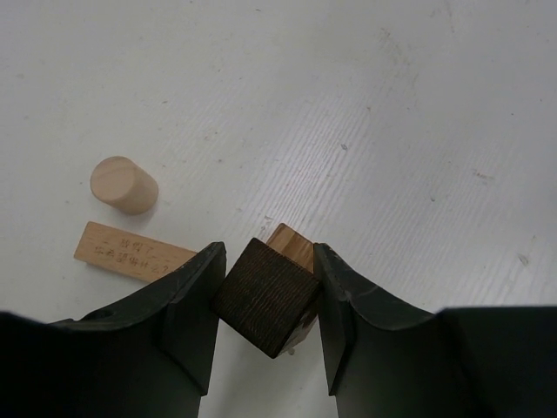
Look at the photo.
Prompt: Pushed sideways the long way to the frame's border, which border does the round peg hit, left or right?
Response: right

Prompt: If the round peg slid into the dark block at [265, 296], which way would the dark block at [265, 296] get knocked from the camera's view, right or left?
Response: right

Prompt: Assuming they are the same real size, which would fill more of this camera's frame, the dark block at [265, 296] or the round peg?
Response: the dark block

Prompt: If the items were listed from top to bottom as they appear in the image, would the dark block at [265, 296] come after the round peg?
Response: yes

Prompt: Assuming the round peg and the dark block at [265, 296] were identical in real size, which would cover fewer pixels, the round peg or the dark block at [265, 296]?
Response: the round peg

